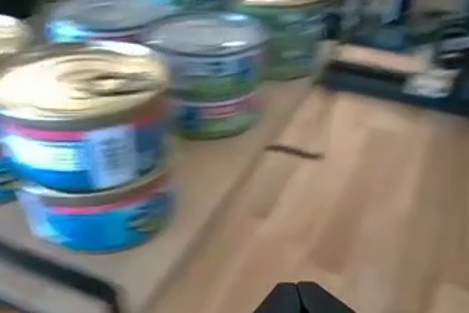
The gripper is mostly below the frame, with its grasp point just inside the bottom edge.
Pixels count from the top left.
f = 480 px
The alignment correction needed for the silver lid near (x=200, y=34) in the gripper's frame is 2 inches to the left and 3 inches up.
Right now, the silver-lidded tin near (x=103, y=15) is 13 inches from the gripper tips.
Projected onto the approach axis, the distance from the fingertips to the blue-labelled tin near (x=100, y=221) comes to 5 inches.
For the fingertips to be even with the silver lid near (x=200, y=34), the arm must advance 10 inches.
Compared with the jaws, the blue-labelled tin near (x=100, y=221) is off to the left.
